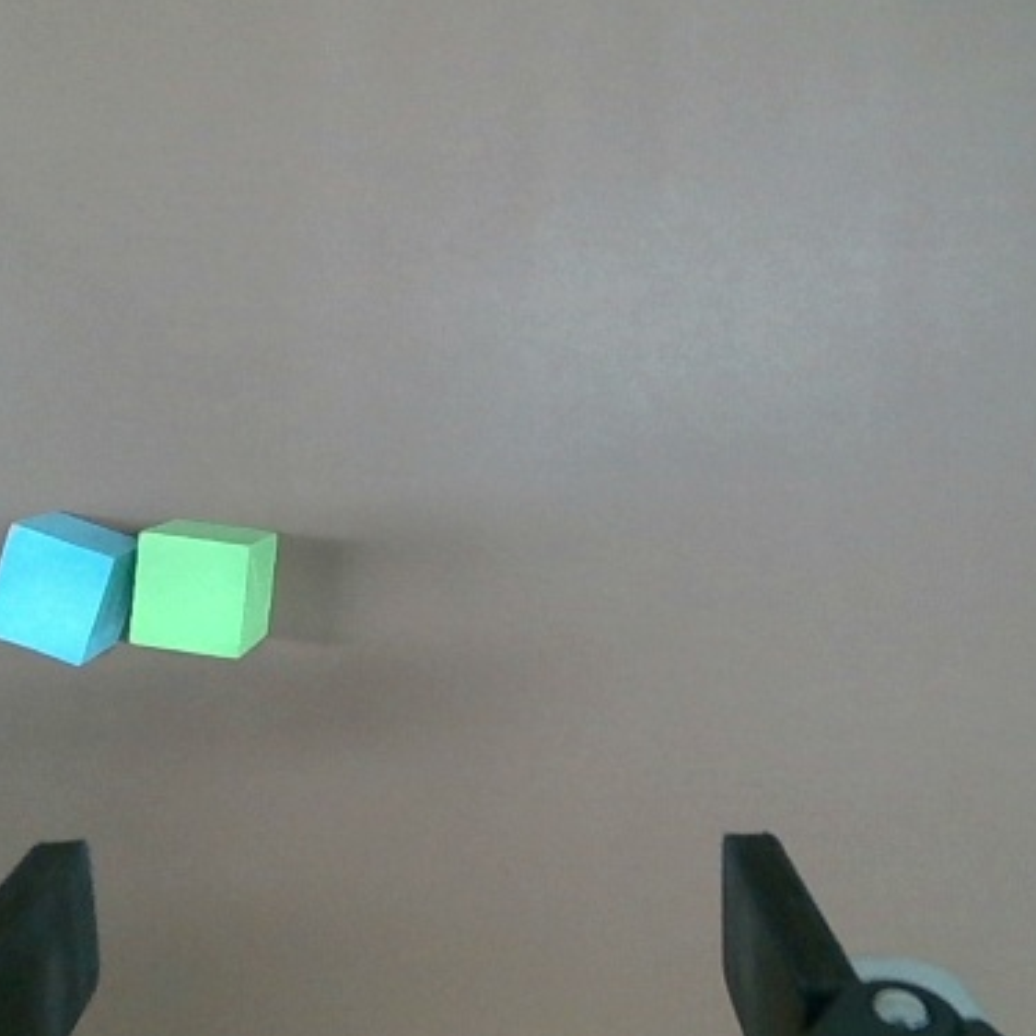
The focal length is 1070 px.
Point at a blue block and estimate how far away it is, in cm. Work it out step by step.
Position in the image: (62, 589)
Opposite edges: (42, 654), (86, 523)
Size in the image = √((86 - 42)² + (654 - 523)²) = 138 px
Physical size ≈ 7.3 cm
Distance from the camera = focal length · physical size / size in the image = 1070 · 7.3 / 138 = 56.6 cm
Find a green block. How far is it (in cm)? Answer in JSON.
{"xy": [203, 589], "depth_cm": 55.6}
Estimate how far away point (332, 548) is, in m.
0.61
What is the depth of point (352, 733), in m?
0.62
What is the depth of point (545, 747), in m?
0.62
